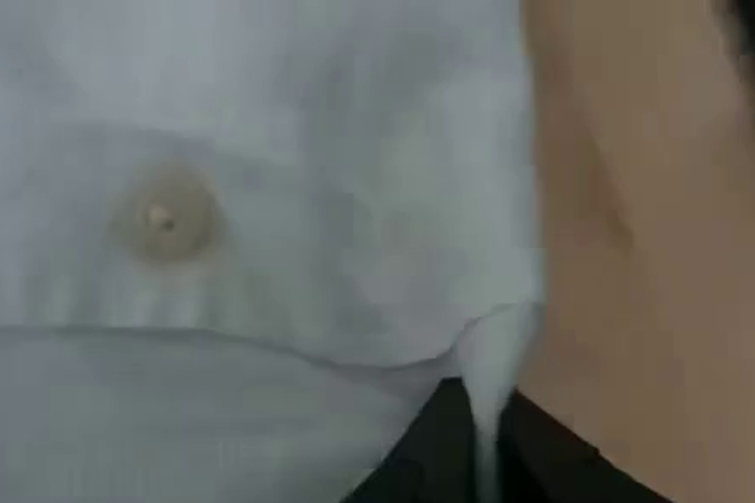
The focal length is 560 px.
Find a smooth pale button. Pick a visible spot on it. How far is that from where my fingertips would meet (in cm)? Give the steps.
Where the fingertips would meet: at (492, 413), depth ≈ 11.0 cm
Smooth pale button: at (173, 238), depth ≈ 13.4 cm
Ahead = object depth − fingertip depth = 13.4 − 11.0 = 2.4 cm
Right of the fingertips ≈ -7.5 cm
Down from the fingertips ≈ -3.8 cm
Distance = √(ahead² + right² + down²) = √(2.4² + (-7.5)² + (-3.8)²) = 8.7 cm
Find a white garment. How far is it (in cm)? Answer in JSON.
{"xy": [112, 390], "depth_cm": 12.6}
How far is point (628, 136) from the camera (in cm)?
16.6
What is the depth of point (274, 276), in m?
0.135
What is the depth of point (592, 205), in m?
0.161
